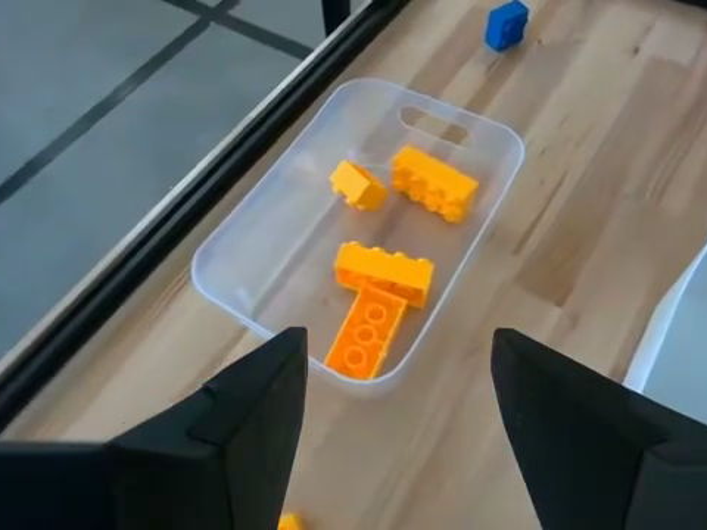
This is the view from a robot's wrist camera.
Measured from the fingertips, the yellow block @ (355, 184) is 26 centimeters away.
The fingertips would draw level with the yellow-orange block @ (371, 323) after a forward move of 19 centimeters.
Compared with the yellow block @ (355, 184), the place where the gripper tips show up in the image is lower.
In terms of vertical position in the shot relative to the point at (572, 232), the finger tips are further down.
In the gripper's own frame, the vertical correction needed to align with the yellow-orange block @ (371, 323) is 8 centimeters down.
